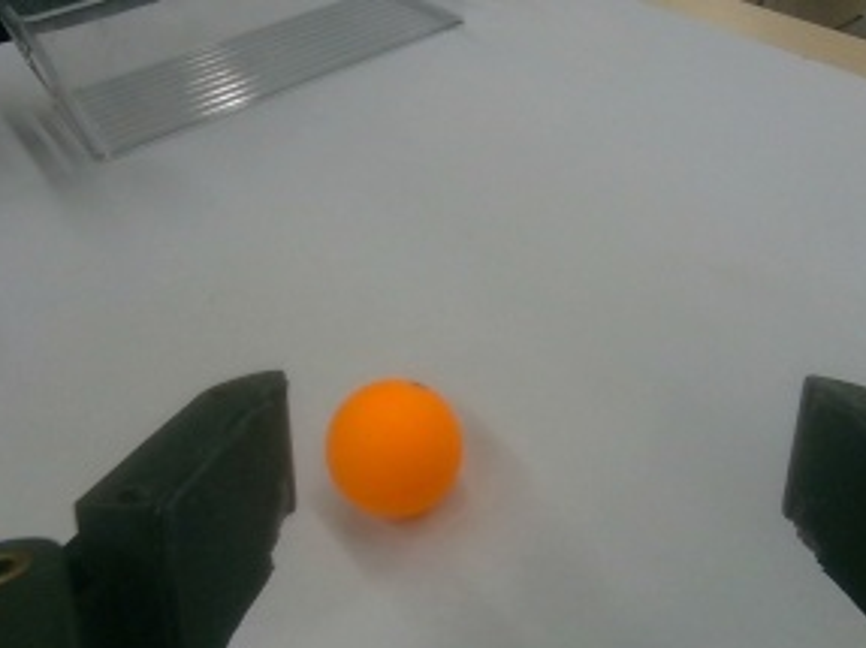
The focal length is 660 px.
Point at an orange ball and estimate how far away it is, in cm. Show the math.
Location: (393, 450)
Edge pixels: (327, 449), (463, 449)
Apparent size = 463 - 327 = 136 px
True size ≈ 3.9 cm
Distance from the camera = focal length * true size / apparent size = 660 * 3.9 / 136 = 18.9 cm
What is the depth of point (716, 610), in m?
0.183
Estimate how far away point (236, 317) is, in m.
0.266
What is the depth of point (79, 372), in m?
0.250
